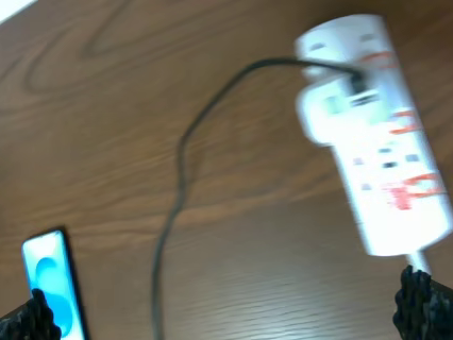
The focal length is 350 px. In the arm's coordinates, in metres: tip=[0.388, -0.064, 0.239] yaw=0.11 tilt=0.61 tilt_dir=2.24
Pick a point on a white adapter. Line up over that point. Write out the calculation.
White adapter: pixel (364, 122)
Spot straight below the gripper: (306, 246)
Error right in the picture ≈ 0.051 m
Error up in the picture ≈ 0.099 m
Picture right, in the arm's axes = (cos(yaw), sin(yaw)) = (cos(0.11), sin(0.11)) = (0.994, 0.110)
Picture up, in the arm's axes = (-sin(yaw), cos(yaw)) = (-0.110, 0.994)
Move = error right × picture right + error up × picture up = 0.051 × (0.994, 0.110) + 0.099 × (-0.110, 0.994) = (0.040, 0.104) m
Target = tip + move = (0.388, -0.064) + (0.040, 0.104) = (0.428, 0.040) m
Distance to move = √(0.040² + 0.104²) = 0.111 m
Lined up already (within 0.02 m)? 0.111 ≥ 0.02, so no
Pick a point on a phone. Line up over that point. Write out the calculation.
Phone: pixel (48, 260)
Spot straight below the gripper: (306, 246)
Error right in the picture ≈ -0.314 m
Error up in the picture ≈ -0.028 m
Picture right, in the arm's axes = (cos(yaw), sin(yaw)) = (cos(0.11), sin(0.11)) = (0.994, 0.110)
Picture up, in the arm's axes = (-sin(yaw), cos(yaw)) = (-0.110, 0.994)
Move = error right × picture right + error up × picture up = -0.314 × (0.994, 0.110) + (-0.028) × (-0.110, 0.994) = (-0.309, -0.062) m
Target = tip + move = (0.388, -0.064) + (-0.309, -0.062) = (0.079, -0.126) m
Distance to move = √((-0.309)² + (-0.062)²) = 0.315 m
Lined up already (within 0.02 m)? 0.315 ≥ 0.02, so no
